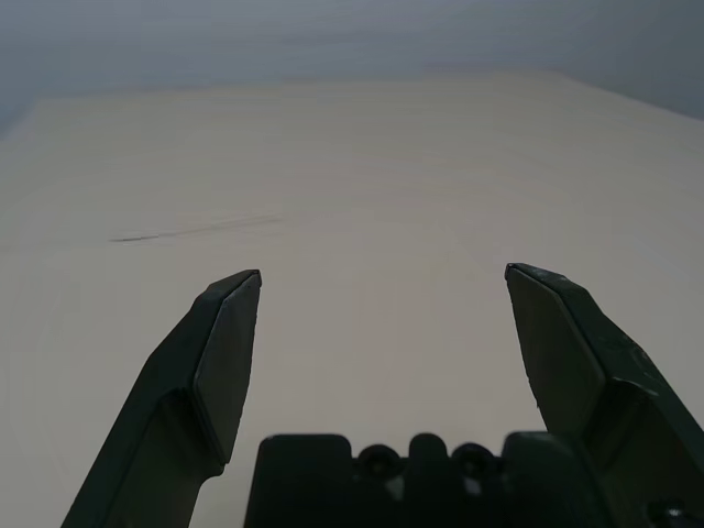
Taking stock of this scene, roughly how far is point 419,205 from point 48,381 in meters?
0.331

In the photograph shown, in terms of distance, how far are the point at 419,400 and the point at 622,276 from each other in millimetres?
210

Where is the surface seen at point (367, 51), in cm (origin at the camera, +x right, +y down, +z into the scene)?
(2.9, -37.5, 75.1)

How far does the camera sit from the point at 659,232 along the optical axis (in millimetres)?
394

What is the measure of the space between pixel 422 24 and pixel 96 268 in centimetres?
66.5

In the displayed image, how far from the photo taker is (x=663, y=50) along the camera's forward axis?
0.841 m

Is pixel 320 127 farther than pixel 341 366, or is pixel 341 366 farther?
pixel 320 127

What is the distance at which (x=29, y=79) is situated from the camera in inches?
26.70

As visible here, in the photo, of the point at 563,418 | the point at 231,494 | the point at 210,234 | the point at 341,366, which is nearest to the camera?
the point at 563,418

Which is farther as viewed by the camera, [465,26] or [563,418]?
[465,26]

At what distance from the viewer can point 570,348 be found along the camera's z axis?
0.088 meters

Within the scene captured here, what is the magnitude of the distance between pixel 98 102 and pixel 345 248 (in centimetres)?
58.7

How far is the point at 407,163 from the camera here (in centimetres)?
51.3

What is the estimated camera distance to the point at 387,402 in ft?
0.806

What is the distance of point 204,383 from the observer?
8.2 centimetres

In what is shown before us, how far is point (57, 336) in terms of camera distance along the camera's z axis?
29.1 centimetres

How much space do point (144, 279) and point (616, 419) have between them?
33.5 cm

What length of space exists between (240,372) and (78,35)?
0.777 m

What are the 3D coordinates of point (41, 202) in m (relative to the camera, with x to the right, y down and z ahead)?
(-0.315, -0.065, 0.437)

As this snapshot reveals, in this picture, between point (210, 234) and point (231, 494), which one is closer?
point (231, 494)

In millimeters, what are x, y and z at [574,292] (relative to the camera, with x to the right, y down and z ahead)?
(50, 6, 97)

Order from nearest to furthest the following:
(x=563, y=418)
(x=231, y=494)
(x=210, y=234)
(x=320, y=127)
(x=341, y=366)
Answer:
(x=563, y=418) < (x=231, y=494) < (x=341, y=366) < (x=210, y=234) < (x=320, y=127)

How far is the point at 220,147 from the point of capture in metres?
0.551
